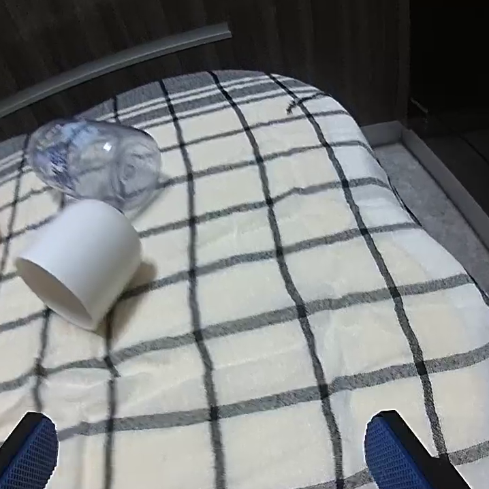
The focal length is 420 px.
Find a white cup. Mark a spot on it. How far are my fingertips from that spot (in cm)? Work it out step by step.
Where the fingertips would meet: pixel (213, 417), depth ≈ 12.9 cm
White cup: pixel (81, 259), depth ≈ 23.5 cm
Ahead = object depth - fingertip depth = 23.5 - 12.9 = 10.6 cm
Right of the fingertips ≈ -7.6 cm
Down from the fingertips ≈ -6.1 cm
Total distance = √(ahead² + right² + down²) = √(10.6² + (-7.6)² + (-6.1)²) = 14.4 cm
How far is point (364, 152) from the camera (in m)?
0.32
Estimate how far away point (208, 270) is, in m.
0.28
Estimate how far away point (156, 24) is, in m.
0.70
